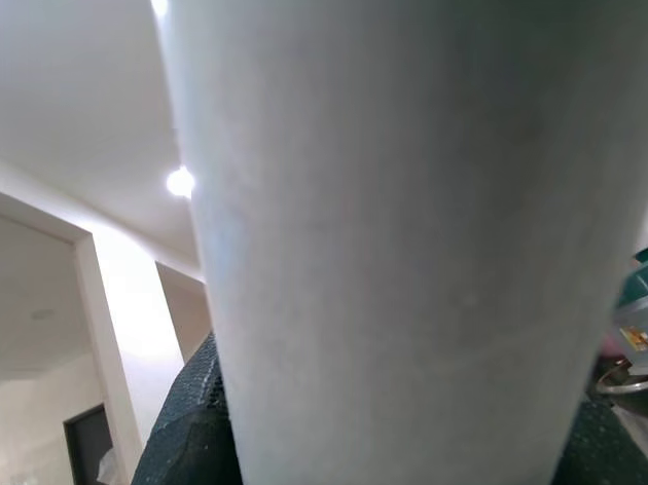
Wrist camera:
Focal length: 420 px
How far is pixel (416, 415) from where the picture was taken?
a) 8.4 inches b) 15.9 inches c) 2.3 inches d) 4.4 inches
Answer: c)
How far is pixel (434, 53) from where the picture was taken?
a) 4.1 inches b) 1.1 inches c) 1.7 inches d) 2.6 inches
Answer: c)
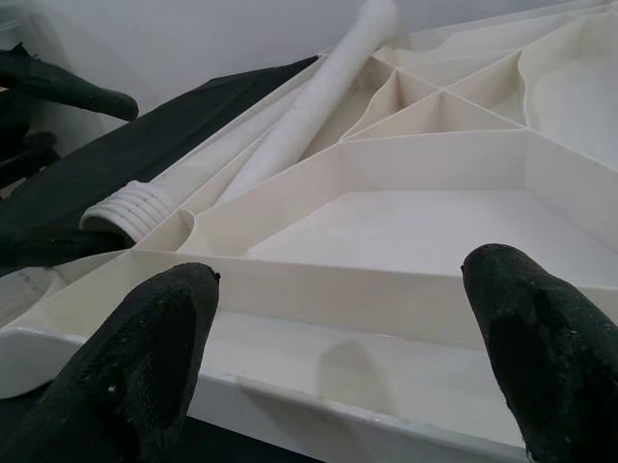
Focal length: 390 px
How far is pixel (172, 387) from where the picture was taken?
a) 2.9 inches b) 1.4 inches
Answer: a)
How far is pixel (467, 278) from where the picture was taken?
a) 2.2 inches b) 3.9 inches
Answer: b)
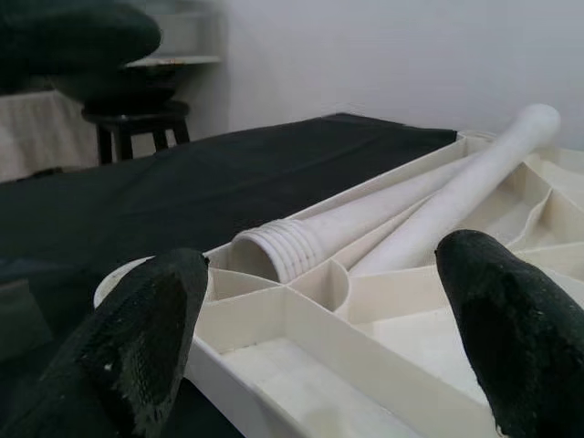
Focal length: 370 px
How far is pixel (396, 205) from where the picture was taken?
a) 15.6 inches b) 11.1 inches
Answer: b)
How far is pixel (528, 389) from where the picture was taken?
a) 2.5 inches b) 4.1 inches
Answer: a)
